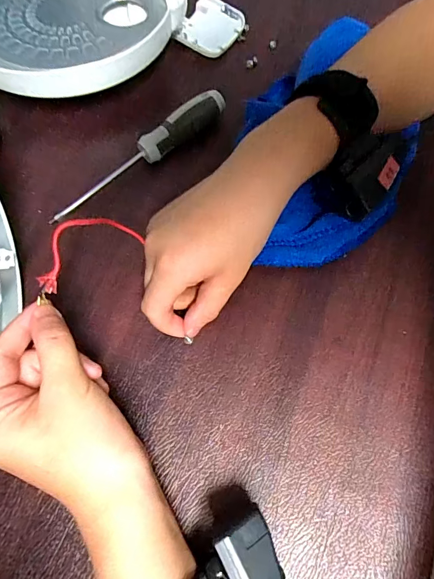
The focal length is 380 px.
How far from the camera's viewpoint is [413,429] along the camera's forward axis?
0.255 metres

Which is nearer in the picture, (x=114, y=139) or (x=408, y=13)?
(x=408, y=13)

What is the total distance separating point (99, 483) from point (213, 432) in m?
0.087

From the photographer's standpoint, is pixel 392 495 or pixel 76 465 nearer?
pixel 76 465

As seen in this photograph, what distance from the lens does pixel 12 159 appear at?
0.341 meters

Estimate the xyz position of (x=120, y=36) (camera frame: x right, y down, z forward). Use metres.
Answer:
(-0.087, -0.228, 0.344)

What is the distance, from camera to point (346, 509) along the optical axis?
0.782 feet

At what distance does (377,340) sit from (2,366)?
24.5cm

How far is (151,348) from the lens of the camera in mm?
279

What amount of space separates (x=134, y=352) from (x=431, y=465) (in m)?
0.214

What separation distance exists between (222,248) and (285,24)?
1.726 ft

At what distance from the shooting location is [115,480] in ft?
0.628

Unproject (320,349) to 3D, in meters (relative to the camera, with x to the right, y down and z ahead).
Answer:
(0.076, 0.044, 0.278)

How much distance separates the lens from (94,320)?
289 mm

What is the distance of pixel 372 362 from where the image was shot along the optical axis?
0.895 feet

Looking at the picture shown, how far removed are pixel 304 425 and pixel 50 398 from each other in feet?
0.531

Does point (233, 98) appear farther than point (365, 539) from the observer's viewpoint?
Yes

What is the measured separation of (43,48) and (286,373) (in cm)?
34.4

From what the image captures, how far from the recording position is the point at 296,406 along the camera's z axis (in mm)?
263

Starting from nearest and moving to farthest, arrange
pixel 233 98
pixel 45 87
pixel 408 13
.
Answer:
pixel 408 13
pixel 45 87
pixel 233 98

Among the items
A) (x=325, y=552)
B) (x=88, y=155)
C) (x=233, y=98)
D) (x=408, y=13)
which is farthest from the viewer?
(x=233, y=98)

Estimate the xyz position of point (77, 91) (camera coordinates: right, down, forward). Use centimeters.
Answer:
(-12.2, -17.3, 33.4)

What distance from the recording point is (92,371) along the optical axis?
22.1cm
